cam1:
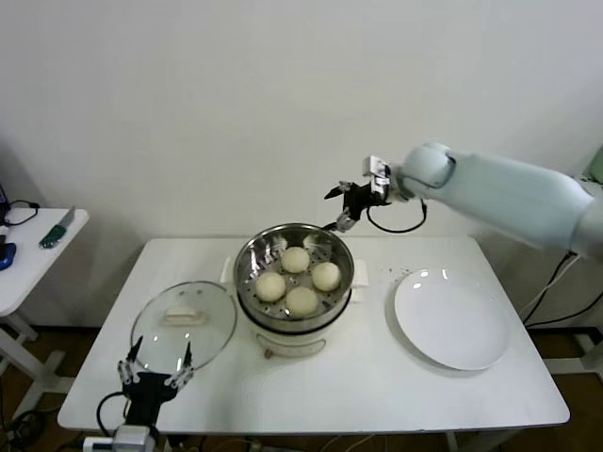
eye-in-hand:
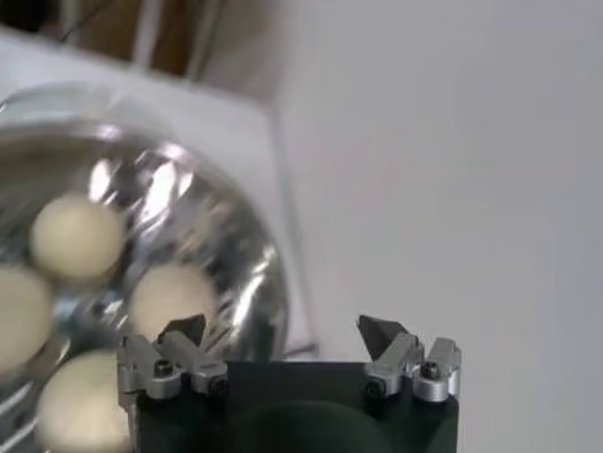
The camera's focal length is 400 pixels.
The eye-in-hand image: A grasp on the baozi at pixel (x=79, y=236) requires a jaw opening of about 7.4 centimetres.
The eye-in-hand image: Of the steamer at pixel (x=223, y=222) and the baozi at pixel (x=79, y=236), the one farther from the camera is the steamer.
